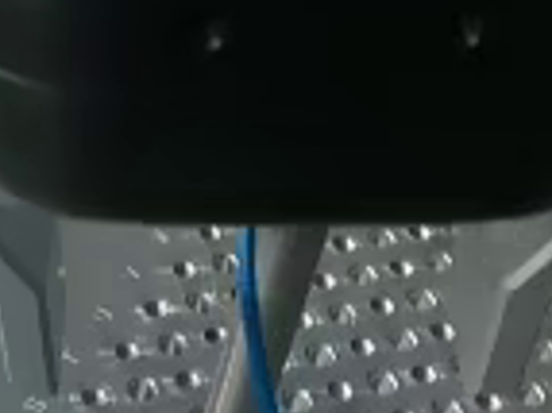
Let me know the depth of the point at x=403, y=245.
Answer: About 39.3 cm.
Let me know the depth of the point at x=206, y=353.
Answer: About 34.1 cm.
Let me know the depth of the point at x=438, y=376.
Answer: About 35.3 cm.
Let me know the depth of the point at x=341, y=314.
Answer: About 36.7 cm.
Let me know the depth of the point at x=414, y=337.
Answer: About 36.4 cm.
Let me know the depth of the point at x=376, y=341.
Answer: About 35.8 cm.
